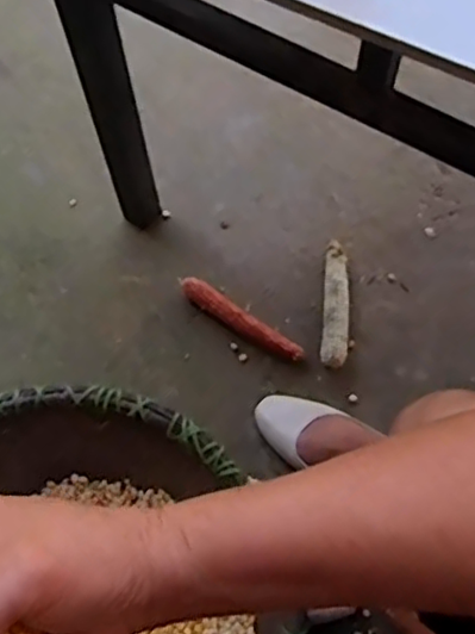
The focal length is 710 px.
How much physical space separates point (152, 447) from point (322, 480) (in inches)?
20.17

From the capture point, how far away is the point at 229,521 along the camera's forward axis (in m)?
0.292

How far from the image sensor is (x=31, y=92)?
108.6 centimetres

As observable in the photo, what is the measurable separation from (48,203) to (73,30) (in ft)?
1.153

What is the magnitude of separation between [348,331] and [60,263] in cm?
40.1

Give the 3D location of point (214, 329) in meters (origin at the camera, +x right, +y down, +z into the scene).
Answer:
(-0.029, 0.016, 0.927)

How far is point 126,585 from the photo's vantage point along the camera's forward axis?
0.267m

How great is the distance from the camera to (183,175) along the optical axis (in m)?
1.018

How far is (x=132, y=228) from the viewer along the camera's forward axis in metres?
0.996

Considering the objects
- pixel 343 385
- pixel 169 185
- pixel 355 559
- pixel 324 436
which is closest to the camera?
pixel 355 559

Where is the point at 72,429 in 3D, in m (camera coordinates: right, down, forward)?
(-0.187, 0.127, 0.805)

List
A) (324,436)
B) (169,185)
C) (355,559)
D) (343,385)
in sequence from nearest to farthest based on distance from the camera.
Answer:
(355,559), (324,436), (343,385), (169,185)

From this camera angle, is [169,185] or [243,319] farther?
[169,185]

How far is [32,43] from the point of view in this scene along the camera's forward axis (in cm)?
110.6

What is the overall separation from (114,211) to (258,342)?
28.5 centimetres

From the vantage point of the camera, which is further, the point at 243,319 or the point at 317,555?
the point at 243,319

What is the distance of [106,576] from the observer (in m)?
0.259

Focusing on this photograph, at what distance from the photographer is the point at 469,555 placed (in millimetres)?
289

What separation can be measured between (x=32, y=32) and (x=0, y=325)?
482 mm

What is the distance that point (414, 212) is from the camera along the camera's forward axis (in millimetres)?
990

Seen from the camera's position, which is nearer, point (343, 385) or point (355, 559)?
point (355, 559)

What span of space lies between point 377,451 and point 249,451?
0.566 meters

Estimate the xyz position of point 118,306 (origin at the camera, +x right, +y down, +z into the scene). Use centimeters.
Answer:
(-15.6, -1.3, 93.8)
